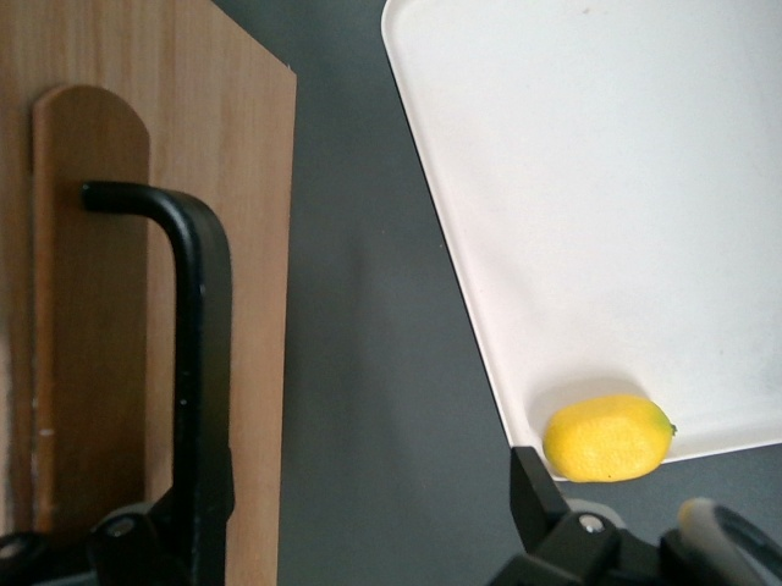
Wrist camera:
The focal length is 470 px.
### If the tray located at x=599, y=139 were slid to the fruit located at x=609, y=438, which way would it move in the image, down or up?
down

### Is the fruit located at x=609, y=438 skinnier than 0.03m?
no

### For the tray located at x=599, y=139 to end up horizontally centred in the image, which way sideways does it need to move?
left

